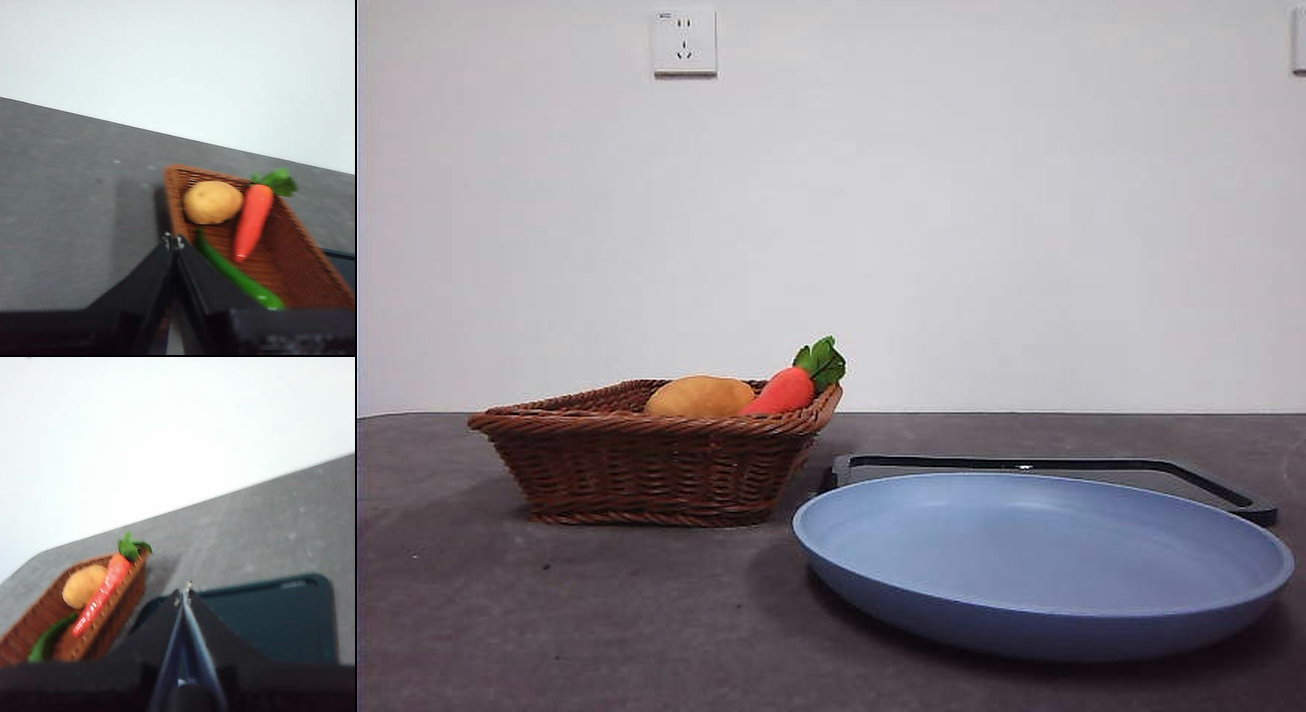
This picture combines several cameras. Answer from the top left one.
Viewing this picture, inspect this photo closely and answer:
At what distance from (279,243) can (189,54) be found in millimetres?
448

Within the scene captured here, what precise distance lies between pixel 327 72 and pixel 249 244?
54.0 centimetres

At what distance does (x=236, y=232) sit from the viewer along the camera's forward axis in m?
0.47

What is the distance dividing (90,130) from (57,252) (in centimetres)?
37.0

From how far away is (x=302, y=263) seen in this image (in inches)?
16.59

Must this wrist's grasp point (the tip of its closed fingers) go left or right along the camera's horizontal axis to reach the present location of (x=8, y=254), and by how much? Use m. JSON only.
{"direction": "left", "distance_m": 0.176}

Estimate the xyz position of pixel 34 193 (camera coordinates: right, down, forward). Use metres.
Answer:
(-0.194, 0.022, 0.455)

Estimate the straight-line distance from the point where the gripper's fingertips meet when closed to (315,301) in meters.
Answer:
0.32

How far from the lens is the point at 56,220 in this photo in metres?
0.42

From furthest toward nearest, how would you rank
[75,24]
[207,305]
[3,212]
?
[75,24] → [3,212] → [207,305]

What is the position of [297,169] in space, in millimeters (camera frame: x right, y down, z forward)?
(304, -20, 856)

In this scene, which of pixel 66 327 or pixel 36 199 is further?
pixel 36 199

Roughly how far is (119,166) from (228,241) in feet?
0.79

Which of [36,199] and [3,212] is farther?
[36,199]

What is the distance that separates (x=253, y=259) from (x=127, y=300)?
0.39 m

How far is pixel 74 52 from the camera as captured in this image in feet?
2.23

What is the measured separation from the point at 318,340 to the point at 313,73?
82.9 cm

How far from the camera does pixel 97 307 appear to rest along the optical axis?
0.08 meters

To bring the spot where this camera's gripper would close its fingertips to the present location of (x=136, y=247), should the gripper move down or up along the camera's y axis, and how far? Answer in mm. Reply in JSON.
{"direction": "down", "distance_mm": 61}

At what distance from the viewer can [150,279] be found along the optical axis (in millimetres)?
93

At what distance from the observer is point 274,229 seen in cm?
49.1

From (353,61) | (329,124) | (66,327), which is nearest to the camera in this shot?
(66,327)

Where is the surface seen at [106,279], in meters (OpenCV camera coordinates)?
(-0.076, 0.110, 0.361)

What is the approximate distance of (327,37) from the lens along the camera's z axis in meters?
0.74

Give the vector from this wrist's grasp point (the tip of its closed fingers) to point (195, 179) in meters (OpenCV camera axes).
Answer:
(0.030, -0.024, 0.390)

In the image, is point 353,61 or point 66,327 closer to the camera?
point 66,327

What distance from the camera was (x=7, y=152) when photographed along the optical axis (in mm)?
526
